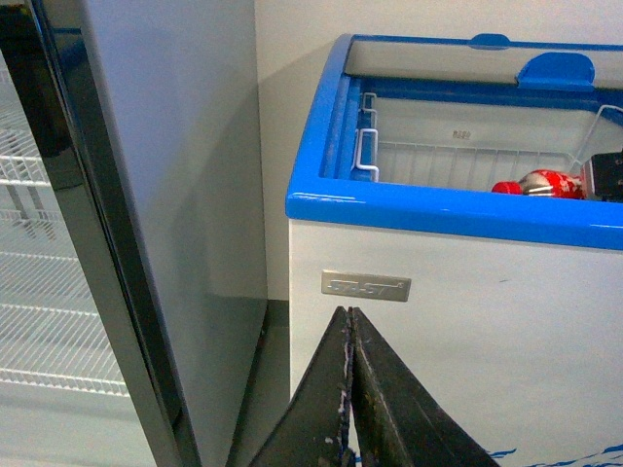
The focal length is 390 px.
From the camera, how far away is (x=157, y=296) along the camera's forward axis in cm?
42.7

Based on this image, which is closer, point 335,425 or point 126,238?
point 335,425

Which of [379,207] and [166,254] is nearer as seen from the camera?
[379,207]

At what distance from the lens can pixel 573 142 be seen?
71.0 centimetres

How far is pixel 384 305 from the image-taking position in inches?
13.03

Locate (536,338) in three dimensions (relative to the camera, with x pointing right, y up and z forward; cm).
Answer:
(19.3, -8.5, 33.0)

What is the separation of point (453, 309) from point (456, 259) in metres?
0.052

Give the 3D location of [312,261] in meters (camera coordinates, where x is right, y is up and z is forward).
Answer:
(0.002, -0.018, 0.315)

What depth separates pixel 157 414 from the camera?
0.494 metres

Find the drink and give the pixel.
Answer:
(546, 182)

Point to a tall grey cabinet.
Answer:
(166, 194)

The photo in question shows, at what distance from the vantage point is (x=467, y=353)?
1.145 ft

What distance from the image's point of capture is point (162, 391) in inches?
18.99

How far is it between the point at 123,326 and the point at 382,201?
0.304m

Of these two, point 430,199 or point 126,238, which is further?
point 126,238

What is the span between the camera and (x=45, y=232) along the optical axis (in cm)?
81.6

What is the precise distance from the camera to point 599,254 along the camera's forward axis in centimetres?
28.1

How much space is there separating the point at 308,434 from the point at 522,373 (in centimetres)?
36.4

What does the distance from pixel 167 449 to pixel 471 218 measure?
51.9 cm
